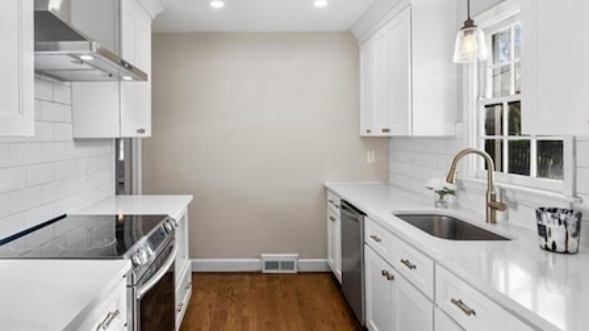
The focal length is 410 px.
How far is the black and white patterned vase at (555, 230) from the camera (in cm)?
167.1
